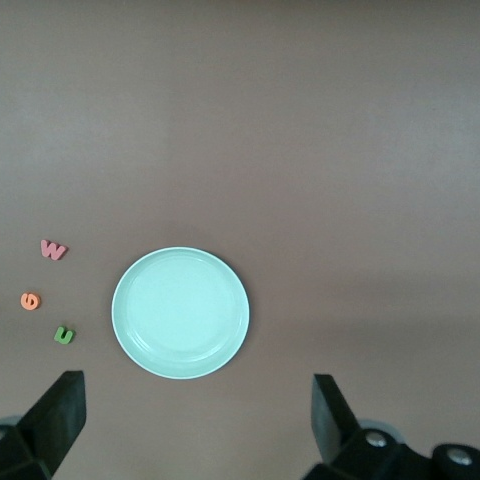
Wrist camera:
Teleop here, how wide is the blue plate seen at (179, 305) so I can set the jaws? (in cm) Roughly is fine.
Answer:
Around 20cm
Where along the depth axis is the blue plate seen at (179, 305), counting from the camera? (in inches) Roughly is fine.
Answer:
Around 23in
